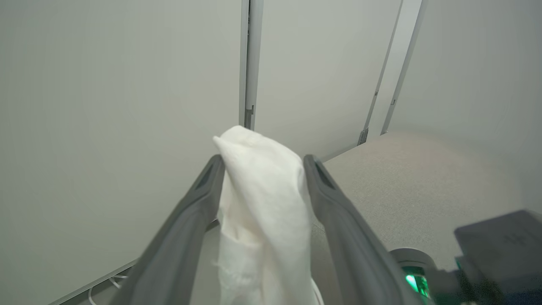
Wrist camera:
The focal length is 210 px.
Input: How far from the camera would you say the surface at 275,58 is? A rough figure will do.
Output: 72 cm
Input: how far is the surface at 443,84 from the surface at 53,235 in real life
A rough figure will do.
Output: 172 cm
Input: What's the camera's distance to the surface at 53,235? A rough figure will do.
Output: 45 cm
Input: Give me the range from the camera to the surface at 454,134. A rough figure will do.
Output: 114 cm
